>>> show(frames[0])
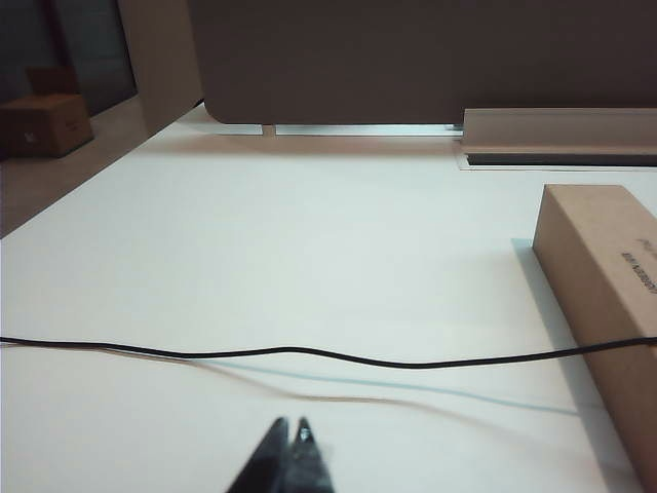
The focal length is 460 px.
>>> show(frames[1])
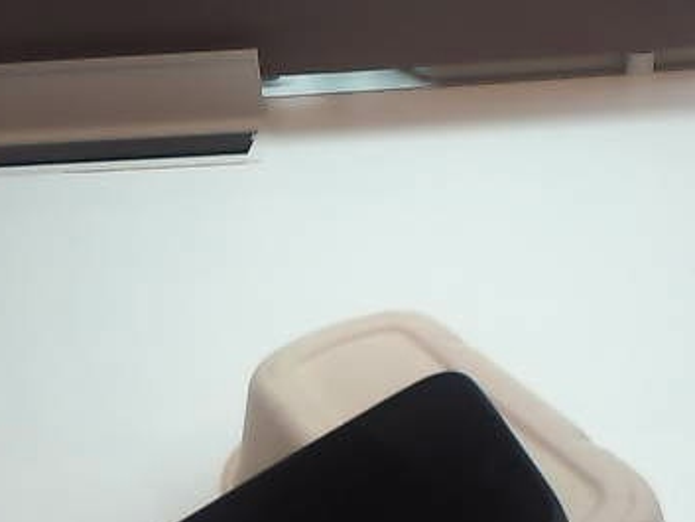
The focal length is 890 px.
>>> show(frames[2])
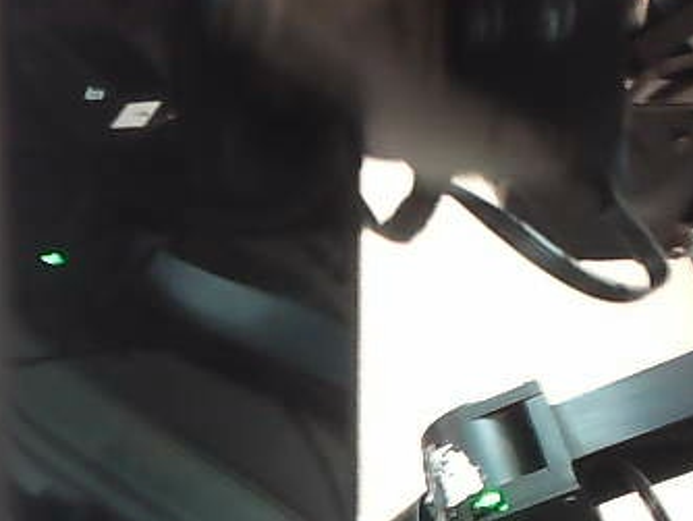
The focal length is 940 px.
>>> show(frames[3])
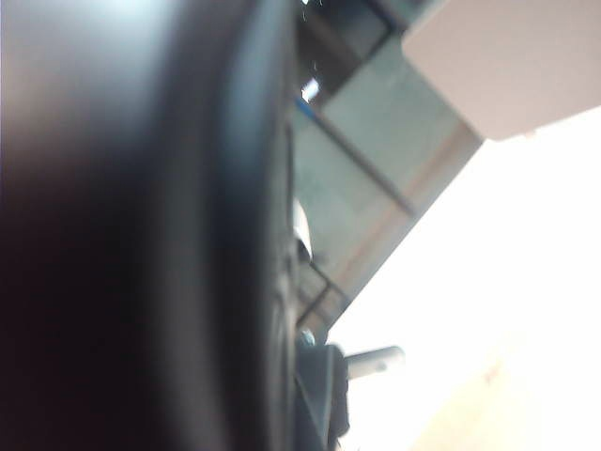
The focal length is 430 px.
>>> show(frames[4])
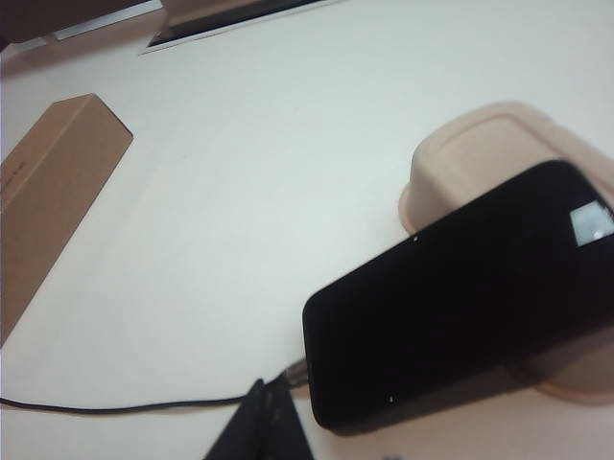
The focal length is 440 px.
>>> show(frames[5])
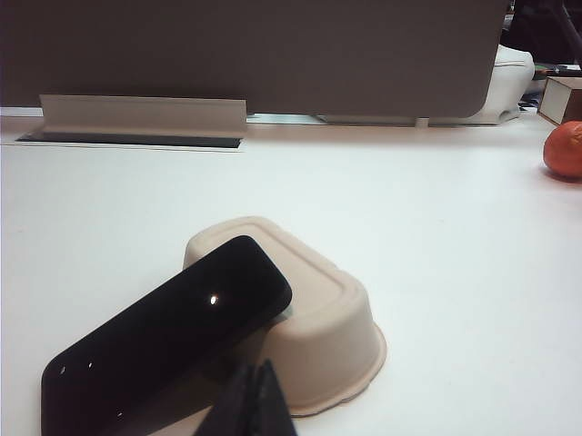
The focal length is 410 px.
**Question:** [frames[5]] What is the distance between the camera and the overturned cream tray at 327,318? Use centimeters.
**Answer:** 26.3

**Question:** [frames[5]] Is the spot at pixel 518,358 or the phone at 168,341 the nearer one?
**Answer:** phone at 168,341

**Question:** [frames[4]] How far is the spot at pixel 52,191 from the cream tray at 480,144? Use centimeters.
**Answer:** 38.7

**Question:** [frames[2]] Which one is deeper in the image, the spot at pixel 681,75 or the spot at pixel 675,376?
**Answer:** spot at pixel 675,376

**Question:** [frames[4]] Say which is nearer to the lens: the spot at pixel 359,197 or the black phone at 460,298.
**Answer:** black phone at 460,298

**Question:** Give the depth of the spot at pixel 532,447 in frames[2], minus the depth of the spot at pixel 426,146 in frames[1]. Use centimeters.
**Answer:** -24.8

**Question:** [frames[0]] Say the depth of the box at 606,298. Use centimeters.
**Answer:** 28.8

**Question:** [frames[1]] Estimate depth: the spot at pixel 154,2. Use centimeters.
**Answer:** 76.1

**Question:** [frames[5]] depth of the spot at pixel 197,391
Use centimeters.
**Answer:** 27.2

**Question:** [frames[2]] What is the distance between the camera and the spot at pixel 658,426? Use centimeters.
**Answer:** 40.6

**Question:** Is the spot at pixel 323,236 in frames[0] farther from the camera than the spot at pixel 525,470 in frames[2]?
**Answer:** yes

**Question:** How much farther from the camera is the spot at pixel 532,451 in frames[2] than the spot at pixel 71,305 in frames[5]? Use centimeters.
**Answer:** 8.2

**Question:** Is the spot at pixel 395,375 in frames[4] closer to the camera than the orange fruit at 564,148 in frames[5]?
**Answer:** yes

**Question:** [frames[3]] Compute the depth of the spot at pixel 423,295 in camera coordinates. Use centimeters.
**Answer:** 75.1

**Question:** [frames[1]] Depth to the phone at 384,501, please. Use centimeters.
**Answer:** 24.2

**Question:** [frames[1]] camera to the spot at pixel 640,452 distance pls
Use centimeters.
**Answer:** 34.8

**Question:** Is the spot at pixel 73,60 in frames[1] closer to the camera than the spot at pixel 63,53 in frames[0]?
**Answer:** yes

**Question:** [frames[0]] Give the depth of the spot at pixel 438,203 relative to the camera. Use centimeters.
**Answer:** 54.5

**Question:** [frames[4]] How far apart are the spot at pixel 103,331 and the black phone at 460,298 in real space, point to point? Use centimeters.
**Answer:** 27.6

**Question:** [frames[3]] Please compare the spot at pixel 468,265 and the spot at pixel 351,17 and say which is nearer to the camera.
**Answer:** spot at pixel 468,265

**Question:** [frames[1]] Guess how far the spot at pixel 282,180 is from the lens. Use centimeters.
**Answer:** 63.9

